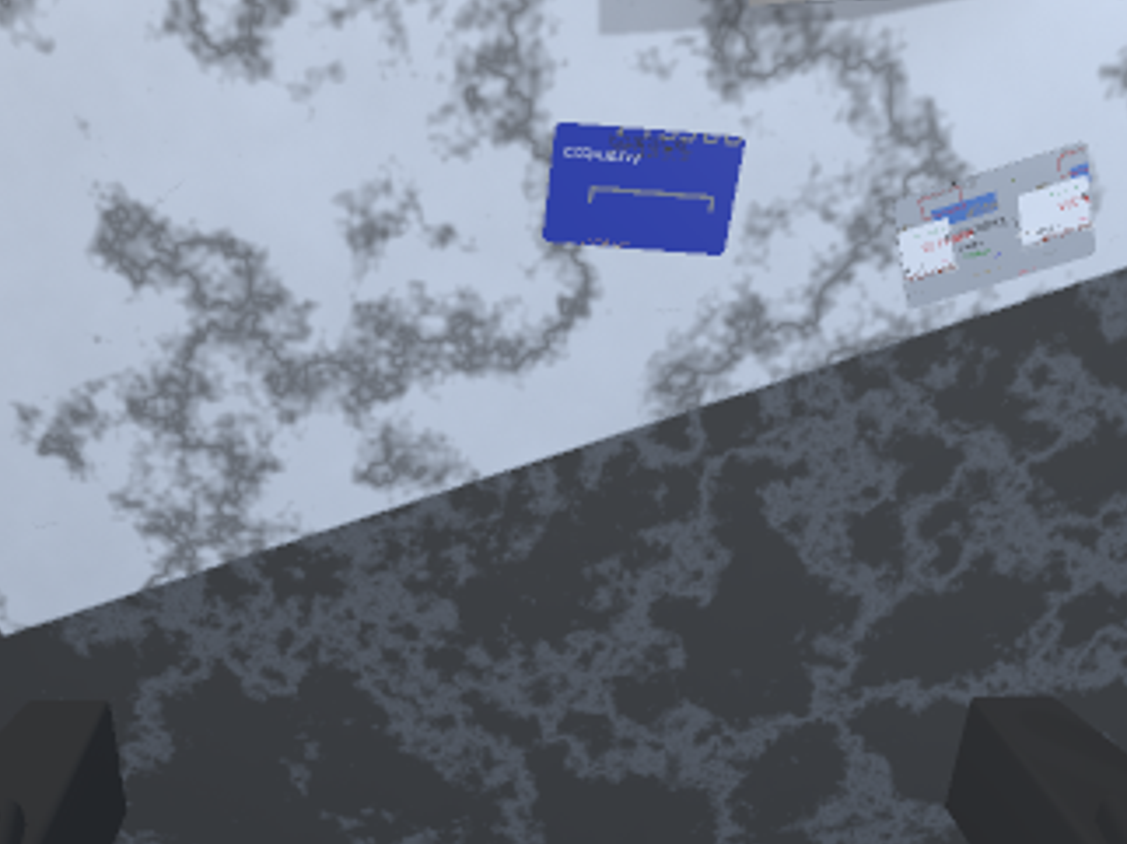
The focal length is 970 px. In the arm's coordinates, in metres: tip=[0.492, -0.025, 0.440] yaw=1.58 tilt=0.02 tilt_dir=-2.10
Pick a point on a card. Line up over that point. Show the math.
Card: pixel (642, 187)
Spot straight below the gripper: (470, 196)
Offset right in the picture ≈ 0.079 m
Offset up in the picture ≈ 0.004 m
Picture right, in the arm's axes = (cos(yaw), sin(yaw)) = (cos(1.58), sin(1.58)) = (-0.009, 1.000)
Picture up, in the arm's axes = (-sin(yaw), cos(yaw)) = (-1.000, -0.009)
Move = offset right × picture right + offset up × picture up = 0.079 × (-0.009, 1.000) + 0.004 × (-1.000, -0.009) = (-0.005, 0.079) m
Target = tip + move = (0.492, -0.025) + (-0.005, 0.079) = (0.487, 0.054) m
Distance to move = √((-0.005)² + 0.079²) = 0.079 m
Already lined up (within 0.02 m)? 0.079 ≥ 0.02, so no
